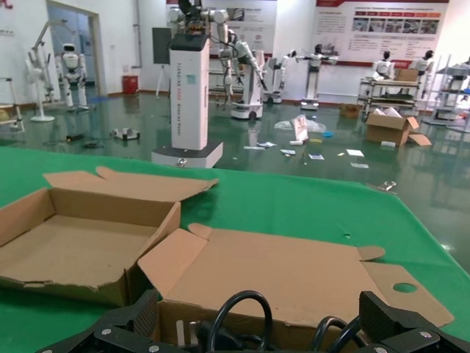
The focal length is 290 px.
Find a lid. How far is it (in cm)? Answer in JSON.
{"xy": [133, 185], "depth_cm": 63.2}
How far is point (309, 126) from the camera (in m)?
5.088
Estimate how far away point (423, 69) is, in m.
5.541
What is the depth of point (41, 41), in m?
5.009
